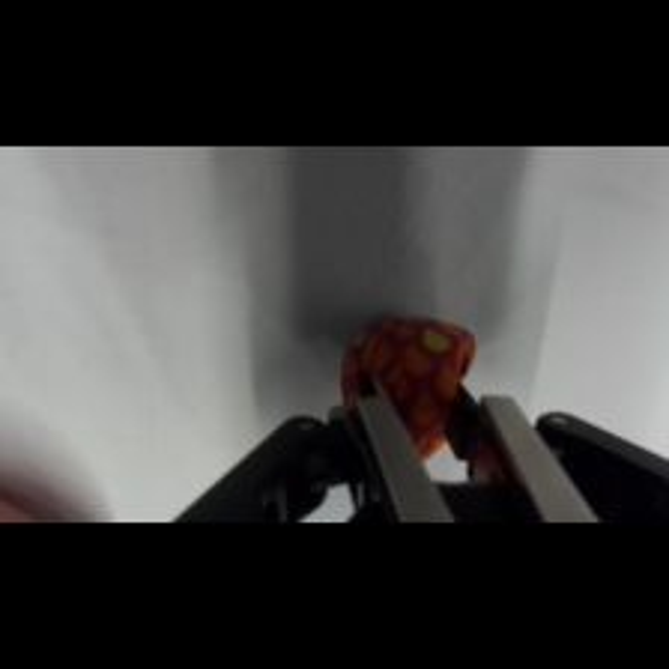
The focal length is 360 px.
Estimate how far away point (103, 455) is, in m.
0.177
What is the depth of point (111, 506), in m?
0.185
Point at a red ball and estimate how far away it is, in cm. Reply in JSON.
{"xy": [410, 377], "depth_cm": 12.6}
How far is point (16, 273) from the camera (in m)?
0.151
